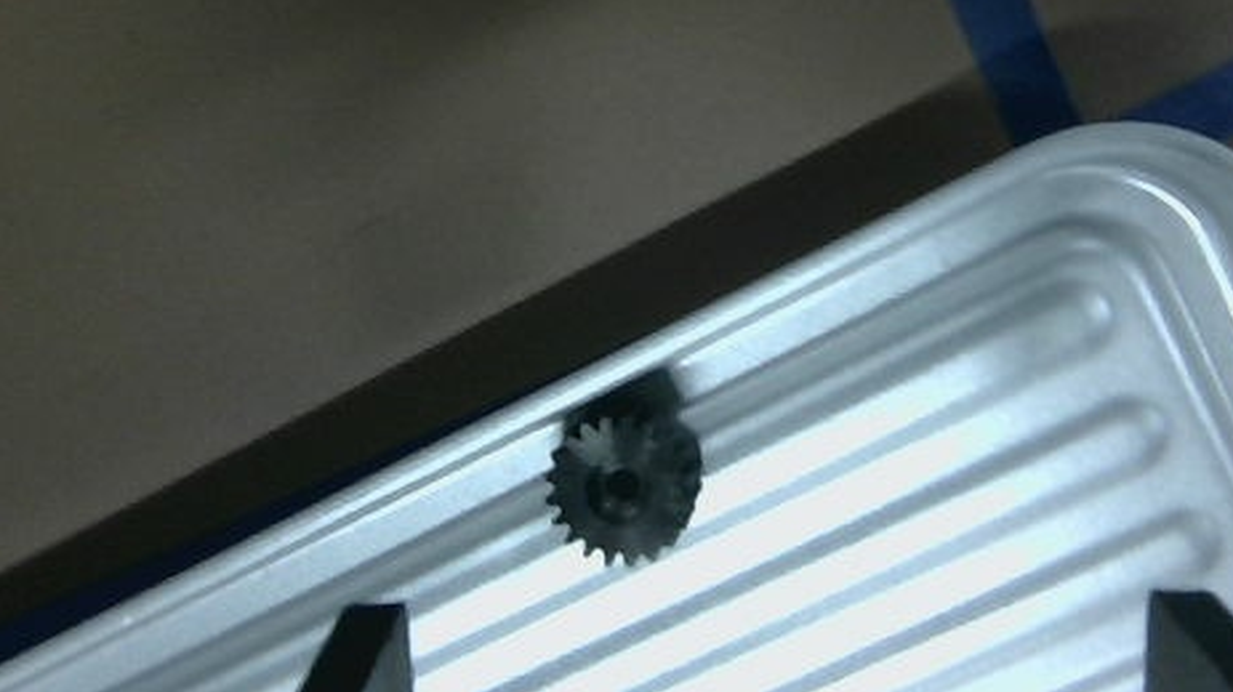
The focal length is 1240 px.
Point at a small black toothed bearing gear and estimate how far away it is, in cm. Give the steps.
Location: (624, 477)
Edge pixels: (552, 489), (699, 489)
Size in pixels = 699 - 552 = 147 px
True size ~ 2.1 cm
Depth = focal length * true size / size in pixels = 1240 * 2.1 / 147 = 17.7 cm
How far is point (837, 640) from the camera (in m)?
0.195
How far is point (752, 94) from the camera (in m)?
0.178
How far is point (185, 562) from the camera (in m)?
0.197
